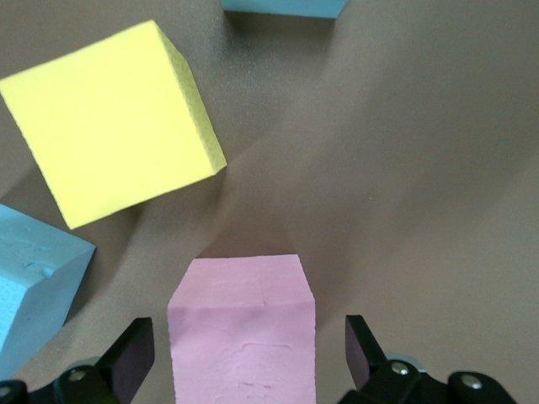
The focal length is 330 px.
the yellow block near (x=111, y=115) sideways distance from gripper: left 0.049 metres
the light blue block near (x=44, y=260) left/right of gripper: left
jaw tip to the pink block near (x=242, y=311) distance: 0.037 metres
